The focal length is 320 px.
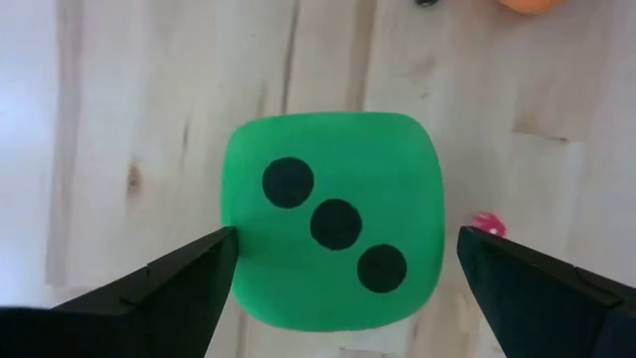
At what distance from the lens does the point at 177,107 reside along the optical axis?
0.18 m

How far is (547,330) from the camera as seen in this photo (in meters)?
0.07

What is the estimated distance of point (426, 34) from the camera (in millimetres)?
181

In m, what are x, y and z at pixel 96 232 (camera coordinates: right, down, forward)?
(-0.132, 0.030, 0.188)

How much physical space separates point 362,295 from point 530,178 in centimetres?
14.0

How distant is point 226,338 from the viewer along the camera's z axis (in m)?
0.19

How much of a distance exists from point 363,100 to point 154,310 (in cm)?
15.2

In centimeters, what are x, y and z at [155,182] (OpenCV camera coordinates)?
(-9.6, 0.0, 18.6)

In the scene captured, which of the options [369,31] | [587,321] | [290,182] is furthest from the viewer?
[369,31]

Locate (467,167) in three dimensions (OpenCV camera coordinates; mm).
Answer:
(85, -8, 186)

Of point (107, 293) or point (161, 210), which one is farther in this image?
point (161, 210)

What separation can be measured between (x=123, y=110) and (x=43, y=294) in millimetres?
120

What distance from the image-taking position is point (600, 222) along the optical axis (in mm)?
189

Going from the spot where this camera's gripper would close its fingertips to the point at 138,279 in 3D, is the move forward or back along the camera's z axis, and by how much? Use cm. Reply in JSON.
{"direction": "back", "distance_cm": 4.2}

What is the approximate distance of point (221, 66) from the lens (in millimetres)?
182

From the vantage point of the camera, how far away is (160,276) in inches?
2.72

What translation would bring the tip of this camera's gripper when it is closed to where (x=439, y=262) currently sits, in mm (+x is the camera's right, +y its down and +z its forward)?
(31, 9, 1)

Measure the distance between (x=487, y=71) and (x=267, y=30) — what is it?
127 millimetres

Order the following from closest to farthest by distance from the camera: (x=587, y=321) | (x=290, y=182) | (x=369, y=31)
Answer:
(x=587, y=321) → (x=290, y=182) → (x=369, y=31)

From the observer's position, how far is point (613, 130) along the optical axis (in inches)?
7.29

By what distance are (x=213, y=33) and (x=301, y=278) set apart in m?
0.15

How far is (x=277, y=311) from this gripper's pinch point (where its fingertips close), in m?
0.04

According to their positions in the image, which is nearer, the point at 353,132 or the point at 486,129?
the point at 353,132

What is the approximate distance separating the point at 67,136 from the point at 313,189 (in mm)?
166

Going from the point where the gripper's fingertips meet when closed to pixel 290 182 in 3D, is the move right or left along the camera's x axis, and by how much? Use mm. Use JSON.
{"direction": "left", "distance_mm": 20}

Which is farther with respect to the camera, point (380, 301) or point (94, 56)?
point (94, 56)

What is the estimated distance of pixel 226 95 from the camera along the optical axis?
18.3cm
